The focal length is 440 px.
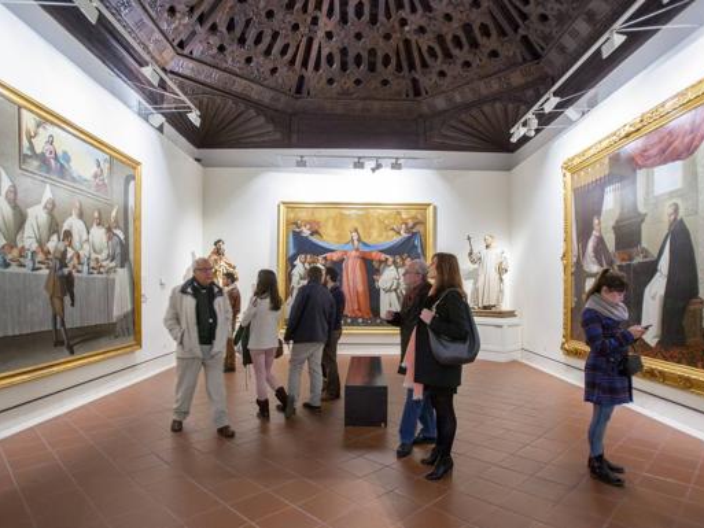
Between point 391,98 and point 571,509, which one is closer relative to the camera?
point 571,509

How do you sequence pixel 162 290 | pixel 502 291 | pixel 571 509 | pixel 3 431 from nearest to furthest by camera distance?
1. pixel 571 509
2. pixel 3 431
3. pixel 162 290
4. pixel 502 291

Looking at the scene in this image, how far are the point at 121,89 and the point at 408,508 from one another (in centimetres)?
665

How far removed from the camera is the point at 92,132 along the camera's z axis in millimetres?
5926

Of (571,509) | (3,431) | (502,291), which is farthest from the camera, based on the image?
(502,291)

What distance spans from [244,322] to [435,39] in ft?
23.9

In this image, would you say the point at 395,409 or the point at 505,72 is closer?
the point at 395,409

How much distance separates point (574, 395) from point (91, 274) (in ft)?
22.1

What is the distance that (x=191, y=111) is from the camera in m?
8.03

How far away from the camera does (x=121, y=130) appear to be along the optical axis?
6.66 metres

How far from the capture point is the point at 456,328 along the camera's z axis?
324cm

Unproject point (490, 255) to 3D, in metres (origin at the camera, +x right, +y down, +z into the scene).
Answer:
(3.03, -0.18, 9.56)

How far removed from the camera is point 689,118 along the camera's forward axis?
15.1 ft

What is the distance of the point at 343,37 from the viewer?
9.11m

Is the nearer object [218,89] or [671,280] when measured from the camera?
[671,280]

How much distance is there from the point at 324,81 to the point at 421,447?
808cm

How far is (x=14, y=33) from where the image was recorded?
4.56 metres

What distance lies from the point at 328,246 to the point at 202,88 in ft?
13.7

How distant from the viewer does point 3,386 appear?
169 inches

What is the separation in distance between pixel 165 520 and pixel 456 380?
218 cm

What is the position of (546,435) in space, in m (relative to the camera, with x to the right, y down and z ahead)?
(1.99, 1.75, 4.47)

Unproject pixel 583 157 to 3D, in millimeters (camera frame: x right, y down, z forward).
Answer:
(3568, -1645, 6703)

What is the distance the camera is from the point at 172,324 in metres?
4.40
